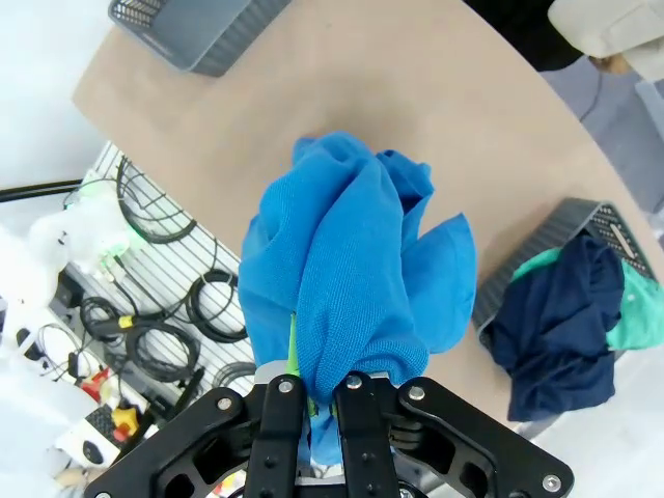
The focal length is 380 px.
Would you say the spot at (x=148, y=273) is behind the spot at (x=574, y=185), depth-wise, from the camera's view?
yes
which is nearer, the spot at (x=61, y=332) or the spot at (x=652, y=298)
the spot at (x=652, y=298)
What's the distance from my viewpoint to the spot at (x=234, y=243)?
655 mm
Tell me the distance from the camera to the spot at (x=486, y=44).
519 mm
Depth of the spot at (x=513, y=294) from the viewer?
473 mm
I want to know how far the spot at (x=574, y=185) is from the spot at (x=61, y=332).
1276 mm
